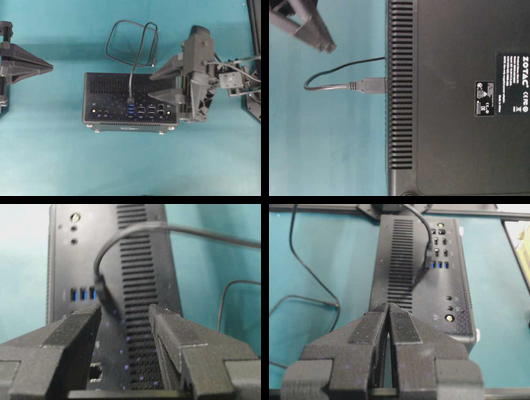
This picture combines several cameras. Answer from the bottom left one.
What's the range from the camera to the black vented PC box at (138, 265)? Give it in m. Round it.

0.24 metres or so.

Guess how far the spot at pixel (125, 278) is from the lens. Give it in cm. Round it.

That's 24 centimetres.

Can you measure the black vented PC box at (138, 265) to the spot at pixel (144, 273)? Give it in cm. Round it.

About 1 centimetre, straight-line.

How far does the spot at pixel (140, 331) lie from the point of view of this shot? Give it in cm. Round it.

It's about 22 centimetres away.

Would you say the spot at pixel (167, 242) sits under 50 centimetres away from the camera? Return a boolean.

True

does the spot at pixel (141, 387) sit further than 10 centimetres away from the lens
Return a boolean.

True

